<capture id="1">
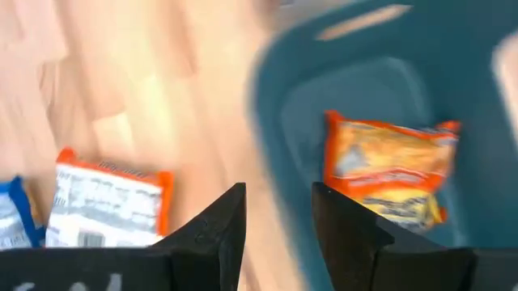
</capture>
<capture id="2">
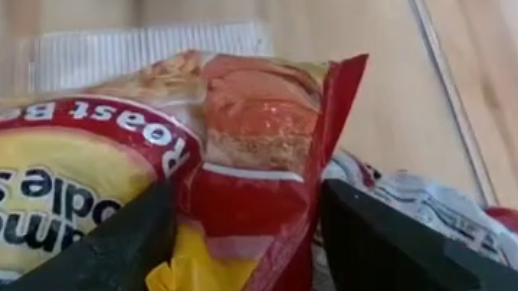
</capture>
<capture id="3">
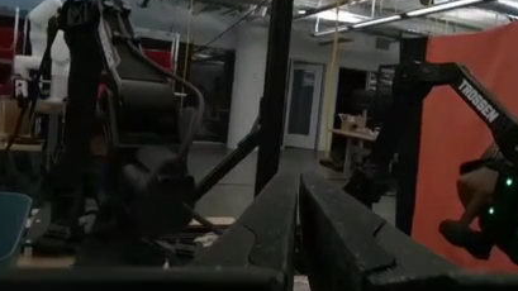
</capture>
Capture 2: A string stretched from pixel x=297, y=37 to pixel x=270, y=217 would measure 7 inches.
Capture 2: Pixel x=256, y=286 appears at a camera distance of 4 inches.
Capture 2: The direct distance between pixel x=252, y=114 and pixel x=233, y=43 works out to 6 inches.
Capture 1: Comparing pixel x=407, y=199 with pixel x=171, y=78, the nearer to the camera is pixel x=407, y=199.
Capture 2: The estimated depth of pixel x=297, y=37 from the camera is 10 inches.
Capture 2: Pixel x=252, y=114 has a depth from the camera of 4 inches.
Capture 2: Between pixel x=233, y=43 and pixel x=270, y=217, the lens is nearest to pixel x=270, y=217.
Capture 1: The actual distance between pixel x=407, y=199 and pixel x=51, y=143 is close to 16 inches.
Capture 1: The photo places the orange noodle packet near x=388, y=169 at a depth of 10 inches.
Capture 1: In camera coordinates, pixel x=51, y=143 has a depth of 12 inches.
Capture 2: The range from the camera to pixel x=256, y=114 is 4 inches.
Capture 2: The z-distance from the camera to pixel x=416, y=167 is 9 inches.
